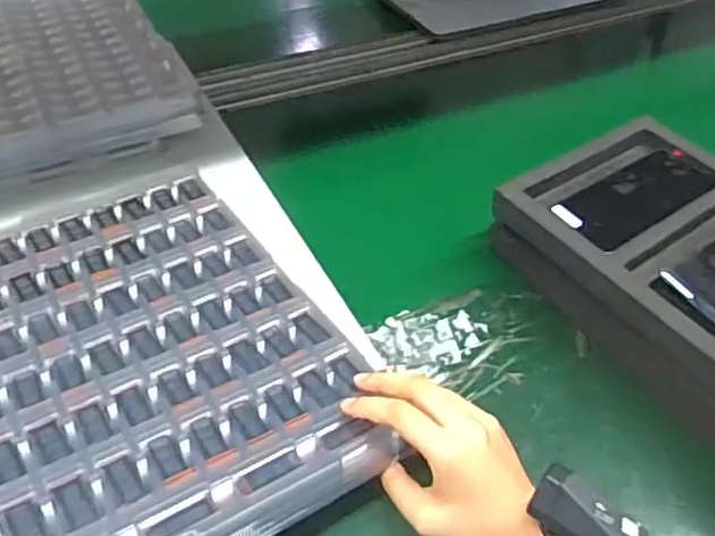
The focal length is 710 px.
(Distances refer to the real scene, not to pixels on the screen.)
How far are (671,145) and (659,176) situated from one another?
0.160 feet

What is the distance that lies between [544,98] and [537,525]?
120.9cm

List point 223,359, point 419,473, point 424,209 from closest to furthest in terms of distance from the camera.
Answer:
point 419,473 < point 223,359 < point 424,209

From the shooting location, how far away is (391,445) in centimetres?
51.5

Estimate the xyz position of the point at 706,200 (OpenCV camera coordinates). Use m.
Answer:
(0.328, -0.063, 0.627)

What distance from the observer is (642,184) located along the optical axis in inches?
26.64

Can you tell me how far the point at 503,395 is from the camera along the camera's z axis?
598mm

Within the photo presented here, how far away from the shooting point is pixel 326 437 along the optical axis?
0.498 meters

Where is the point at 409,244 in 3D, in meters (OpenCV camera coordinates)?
(0.135, -0.064, 1.742)

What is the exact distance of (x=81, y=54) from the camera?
0.851 metres

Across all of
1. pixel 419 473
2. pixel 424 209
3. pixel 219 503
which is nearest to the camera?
pixel 219 503

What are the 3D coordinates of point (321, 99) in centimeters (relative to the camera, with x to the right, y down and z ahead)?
(-7.4, -38.0, 157.3)

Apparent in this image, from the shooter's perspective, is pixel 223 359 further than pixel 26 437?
Yes

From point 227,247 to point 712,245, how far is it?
43.6cm

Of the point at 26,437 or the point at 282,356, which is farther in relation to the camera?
the point at 282,356

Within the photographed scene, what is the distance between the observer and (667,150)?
69.3 cm

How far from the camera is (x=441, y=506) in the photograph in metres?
0.477

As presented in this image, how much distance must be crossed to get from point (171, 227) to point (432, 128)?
1.015 metres

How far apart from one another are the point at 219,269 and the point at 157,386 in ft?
0.442

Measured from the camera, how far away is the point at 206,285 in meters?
0.622

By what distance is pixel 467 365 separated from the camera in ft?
2.030

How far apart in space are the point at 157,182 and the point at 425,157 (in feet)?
3.233

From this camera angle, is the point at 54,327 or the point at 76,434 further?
the point at 54,327
